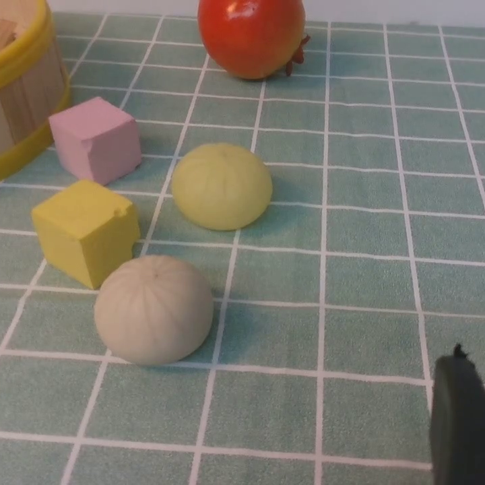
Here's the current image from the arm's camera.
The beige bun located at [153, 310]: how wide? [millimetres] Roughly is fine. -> about 52 millimetres
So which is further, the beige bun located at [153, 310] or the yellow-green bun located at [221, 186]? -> the yellow-green bun
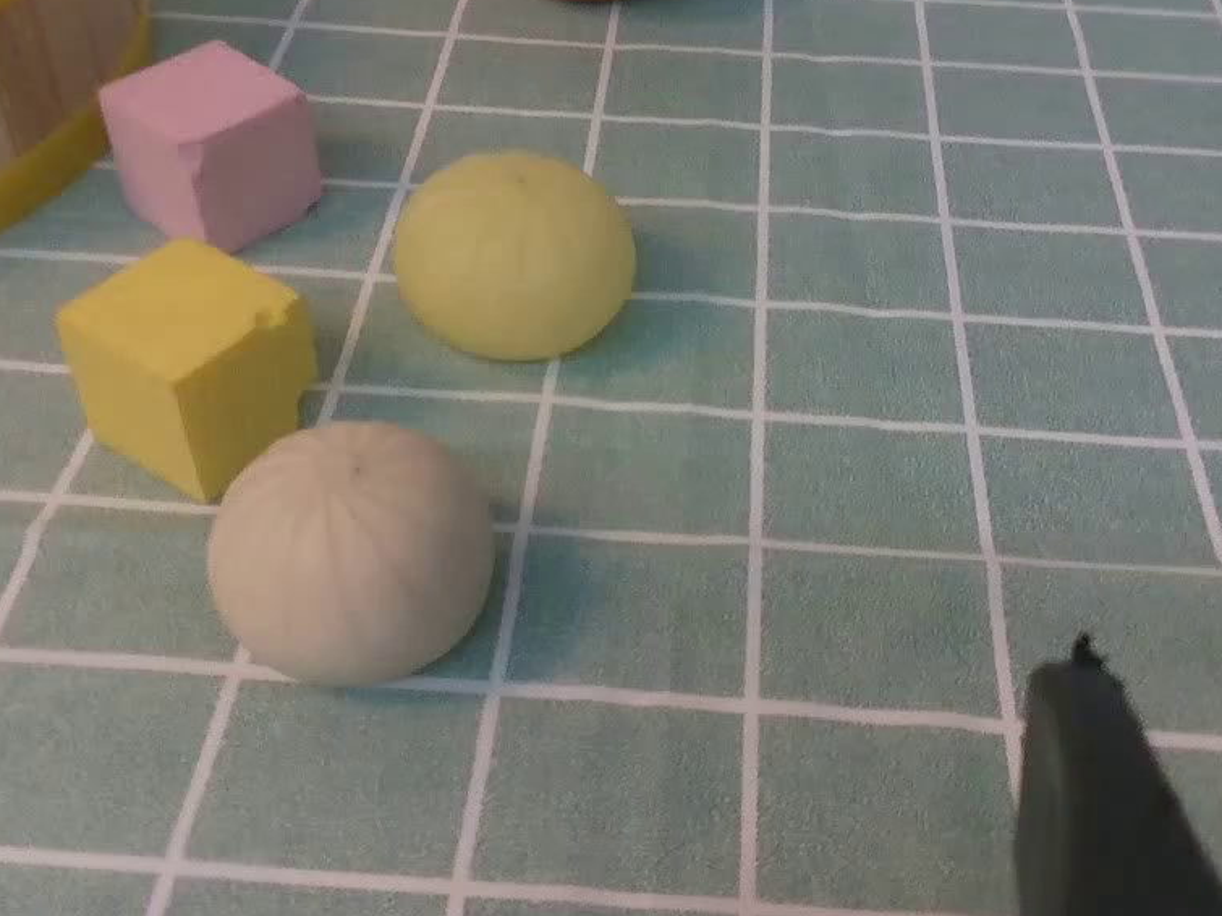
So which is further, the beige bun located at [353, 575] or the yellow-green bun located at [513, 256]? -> the yellow-green bun
